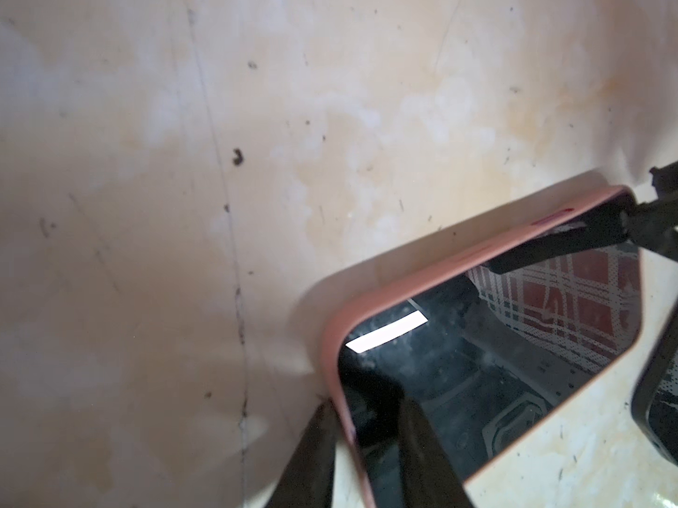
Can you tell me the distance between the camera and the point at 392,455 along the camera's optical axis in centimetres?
9.8

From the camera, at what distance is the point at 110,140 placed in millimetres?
75

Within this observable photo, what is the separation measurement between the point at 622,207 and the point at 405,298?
105 millimetres

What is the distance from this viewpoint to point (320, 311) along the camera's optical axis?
9.6cm

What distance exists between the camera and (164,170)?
0.258 feet

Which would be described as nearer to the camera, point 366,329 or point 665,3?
point 366,329

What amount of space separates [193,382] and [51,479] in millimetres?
33

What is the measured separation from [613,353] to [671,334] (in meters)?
0.068

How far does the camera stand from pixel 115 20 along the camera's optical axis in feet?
0.236

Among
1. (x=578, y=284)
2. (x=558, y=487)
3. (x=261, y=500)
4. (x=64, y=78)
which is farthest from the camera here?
(x=558, y=487)

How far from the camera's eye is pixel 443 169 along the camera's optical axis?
0.336 feet

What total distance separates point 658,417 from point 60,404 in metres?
0.255

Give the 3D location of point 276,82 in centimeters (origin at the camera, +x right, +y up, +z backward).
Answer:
(-1.6, 4.2, -8.3)

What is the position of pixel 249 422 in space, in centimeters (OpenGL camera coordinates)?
(-2.4, -4.4, -9.4)

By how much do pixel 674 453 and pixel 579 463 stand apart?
78 mm

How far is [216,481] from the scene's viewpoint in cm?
9.3

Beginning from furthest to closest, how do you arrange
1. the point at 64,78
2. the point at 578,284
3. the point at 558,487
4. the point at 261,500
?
the point at 558,487
the point at 578,284
the point at 261,500
the point at 64,78

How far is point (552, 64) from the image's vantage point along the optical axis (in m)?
0.112

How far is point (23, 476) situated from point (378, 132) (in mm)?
115

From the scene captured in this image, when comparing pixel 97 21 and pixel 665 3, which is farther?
pixel 665 3

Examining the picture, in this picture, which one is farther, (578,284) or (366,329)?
(578,284)

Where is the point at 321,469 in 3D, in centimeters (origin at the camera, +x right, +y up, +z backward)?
(-0.3, -4.6, -7.5)

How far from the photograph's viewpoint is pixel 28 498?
80 millimetres
